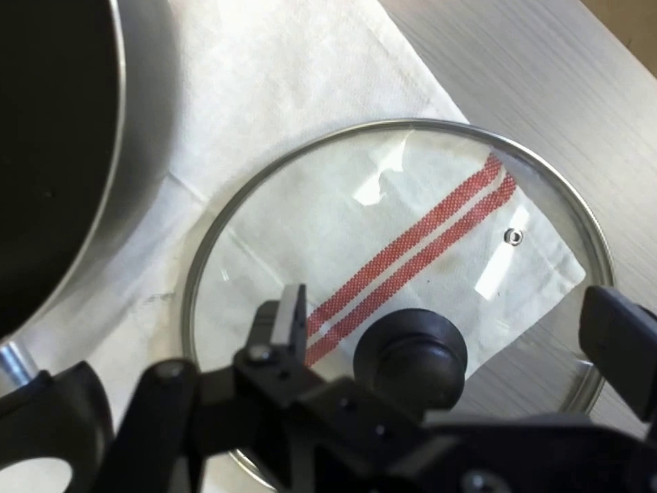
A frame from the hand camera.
- depth at the lid at (380, 226): 28 centimeters
- nearer item, the surface at (370, 426) vs the knob at (410, 356): the surface at (370, 426)
- camera-to-surface at (442, 259) distance: 28 centimeters
- the surface at (480, 222) camera depth: 28 centimeters
- Euclidean distance the lid at (380, 226) to the surface at (324, 166): 5 centimeters
